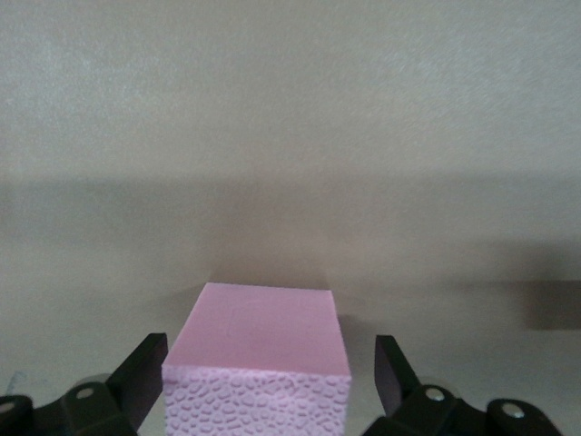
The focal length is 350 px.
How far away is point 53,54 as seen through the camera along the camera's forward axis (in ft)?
0.471

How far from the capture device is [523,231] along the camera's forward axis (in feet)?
0.526

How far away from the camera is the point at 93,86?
14.6 centimetres

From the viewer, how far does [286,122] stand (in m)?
0.150

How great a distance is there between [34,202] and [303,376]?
0.142 meters

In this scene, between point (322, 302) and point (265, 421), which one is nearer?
point (265, 421)

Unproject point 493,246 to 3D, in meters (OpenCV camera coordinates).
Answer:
(0.093, 0.011, 0.162)

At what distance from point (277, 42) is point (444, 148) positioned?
83 mm

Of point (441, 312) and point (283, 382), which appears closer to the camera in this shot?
point (283, 382)

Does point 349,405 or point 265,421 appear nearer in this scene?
point 265,421

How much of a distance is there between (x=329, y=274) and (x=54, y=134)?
5.38 inches

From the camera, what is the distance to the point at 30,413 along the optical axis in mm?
100

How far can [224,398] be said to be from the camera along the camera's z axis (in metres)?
0.111

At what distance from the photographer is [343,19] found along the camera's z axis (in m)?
0.140

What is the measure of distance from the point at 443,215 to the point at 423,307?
45 millimetres

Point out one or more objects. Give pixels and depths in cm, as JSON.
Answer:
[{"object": "pink block", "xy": [258, 344], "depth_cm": 12.1}]

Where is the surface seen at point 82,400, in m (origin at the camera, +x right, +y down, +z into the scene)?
(-0.061, 0.052, 0.101)

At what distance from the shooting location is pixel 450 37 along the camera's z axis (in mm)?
142
